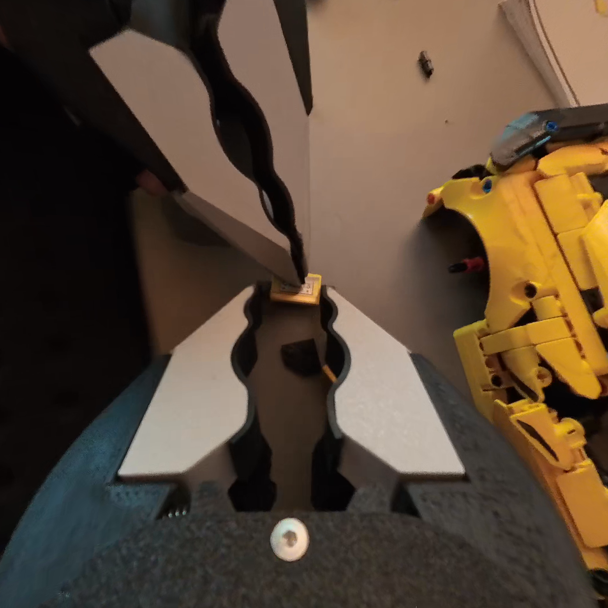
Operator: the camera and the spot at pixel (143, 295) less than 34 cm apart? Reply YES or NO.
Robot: YES
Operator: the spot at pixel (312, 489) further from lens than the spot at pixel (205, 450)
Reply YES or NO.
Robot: YES
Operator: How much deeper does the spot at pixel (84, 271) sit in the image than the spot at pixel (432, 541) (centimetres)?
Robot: 8.5 cm
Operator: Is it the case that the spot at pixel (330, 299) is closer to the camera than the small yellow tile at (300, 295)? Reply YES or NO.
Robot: YES
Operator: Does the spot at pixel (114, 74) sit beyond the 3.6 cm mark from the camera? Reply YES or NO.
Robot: YES
